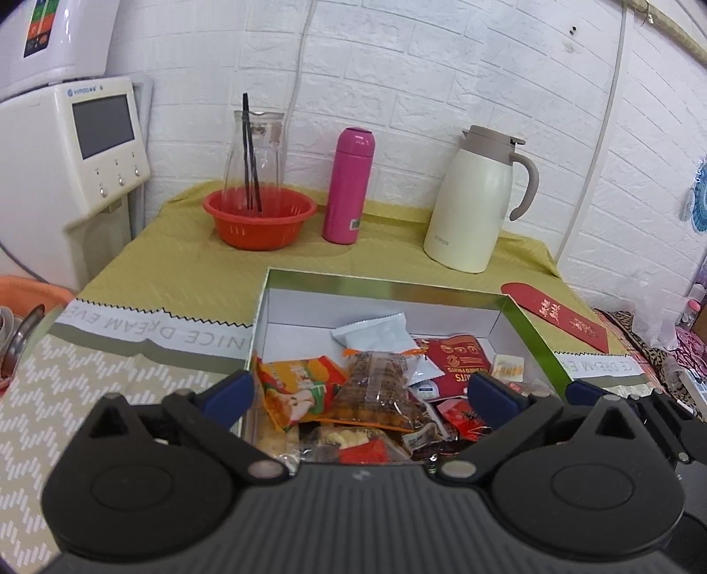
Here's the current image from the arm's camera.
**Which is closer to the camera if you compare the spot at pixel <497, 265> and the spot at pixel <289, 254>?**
spot at pixel <289, 254>

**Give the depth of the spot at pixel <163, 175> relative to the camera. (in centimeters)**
55.0

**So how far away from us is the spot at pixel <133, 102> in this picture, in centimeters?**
43.0

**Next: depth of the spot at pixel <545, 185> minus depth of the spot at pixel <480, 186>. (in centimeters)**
11.8

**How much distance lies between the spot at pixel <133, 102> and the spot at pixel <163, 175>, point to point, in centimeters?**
17.4

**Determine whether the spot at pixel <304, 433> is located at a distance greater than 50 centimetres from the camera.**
no

